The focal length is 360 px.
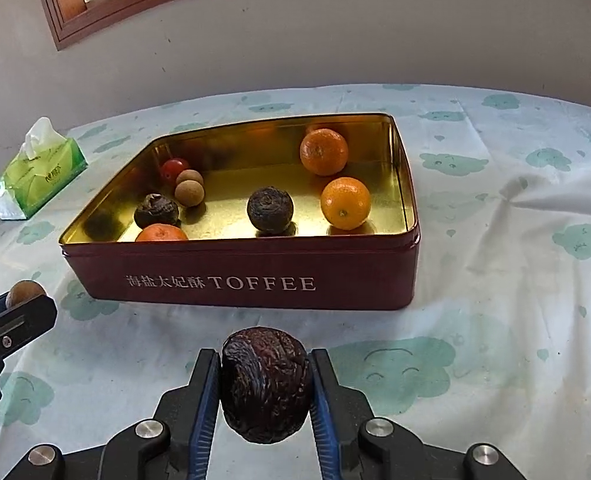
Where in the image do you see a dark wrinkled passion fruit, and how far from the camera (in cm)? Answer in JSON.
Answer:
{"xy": [265, 391], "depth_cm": 9.8}

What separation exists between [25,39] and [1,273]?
3.048 feet

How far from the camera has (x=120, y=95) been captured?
0.81 m

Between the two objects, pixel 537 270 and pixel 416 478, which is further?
pixel 537 270

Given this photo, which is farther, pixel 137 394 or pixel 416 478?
pixel 137 394

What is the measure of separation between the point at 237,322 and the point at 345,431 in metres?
0.14

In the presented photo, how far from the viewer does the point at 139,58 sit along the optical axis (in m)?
0.73

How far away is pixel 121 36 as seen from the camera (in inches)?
27.41

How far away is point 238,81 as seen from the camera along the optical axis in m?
0.71

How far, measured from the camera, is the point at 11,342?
0.384 feet

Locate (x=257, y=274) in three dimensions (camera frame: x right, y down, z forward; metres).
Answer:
(-0.020, 0.018, 0.193)

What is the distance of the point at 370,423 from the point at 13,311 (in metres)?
0.16

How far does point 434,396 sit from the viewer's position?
0.15m

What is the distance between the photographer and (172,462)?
0.215 feet

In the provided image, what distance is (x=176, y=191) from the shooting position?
0.31 meters

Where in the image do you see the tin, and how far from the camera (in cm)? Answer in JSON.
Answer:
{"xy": [240, 283], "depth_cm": 20.0}

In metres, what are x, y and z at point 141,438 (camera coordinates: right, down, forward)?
(-0.035, 0.045, 0.068)

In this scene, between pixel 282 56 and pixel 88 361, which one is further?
pixel 282 56

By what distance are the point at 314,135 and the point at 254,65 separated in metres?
0.47
